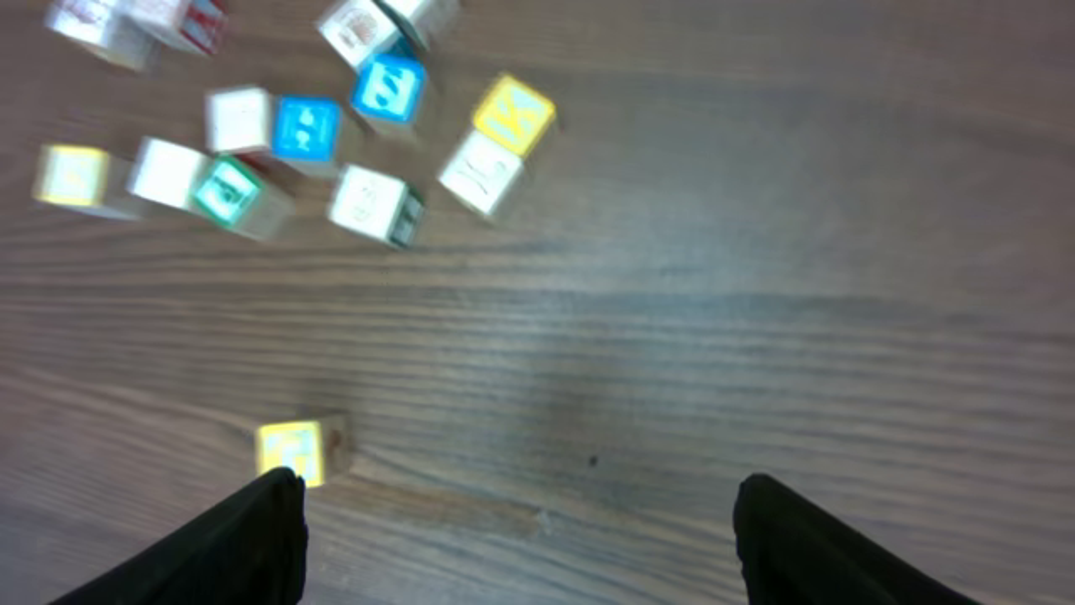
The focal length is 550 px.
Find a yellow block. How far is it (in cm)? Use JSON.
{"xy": [516, 111], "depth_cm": 25.5}
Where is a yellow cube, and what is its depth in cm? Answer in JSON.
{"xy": [304, 446], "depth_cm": 25.1}
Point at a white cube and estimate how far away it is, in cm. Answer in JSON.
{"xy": [375, 209], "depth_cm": 25.9}
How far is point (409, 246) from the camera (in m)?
0.29
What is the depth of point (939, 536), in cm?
24.5
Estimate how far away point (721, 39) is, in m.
0.28
